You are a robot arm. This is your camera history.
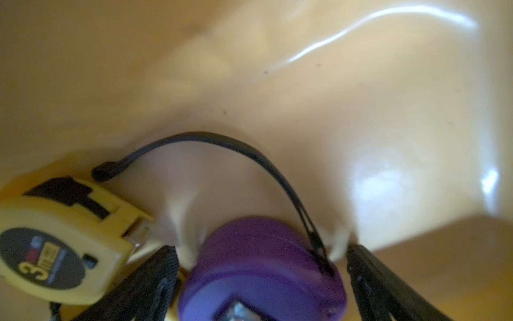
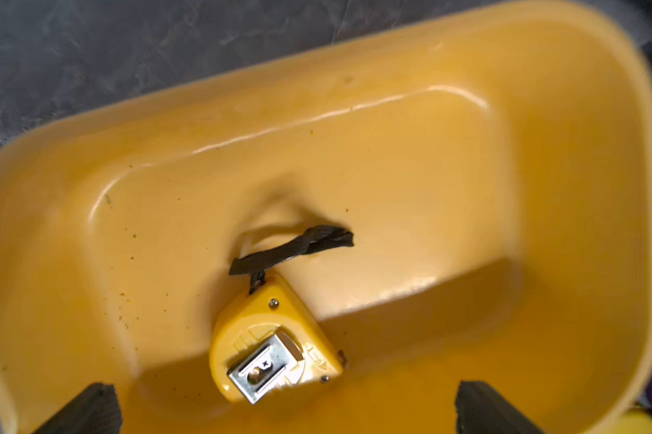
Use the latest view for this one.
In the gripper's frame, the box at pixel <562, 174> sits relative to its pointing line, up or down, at 2.8 centimetres up.
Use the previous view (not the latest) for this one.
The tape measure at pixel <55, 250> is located 8.5 centimetres from the end effector's fingertips.
